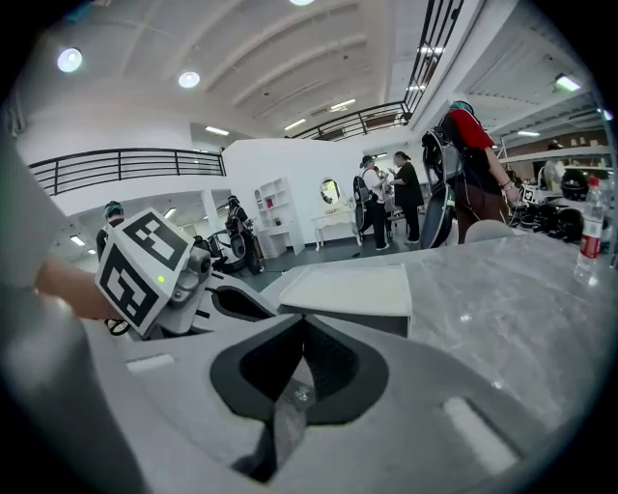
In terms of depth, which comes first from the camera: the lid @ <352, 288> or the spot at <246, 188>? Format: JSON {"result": "lid @ <352, 288>"}
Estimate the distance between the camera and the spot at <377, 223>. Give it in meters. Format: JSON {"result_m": 2.22}
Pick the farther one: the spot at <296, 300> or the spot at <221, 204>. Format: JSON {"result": "spot at <221, 204>"}
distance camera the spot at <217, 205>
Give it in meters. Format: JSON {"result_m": 4.39}
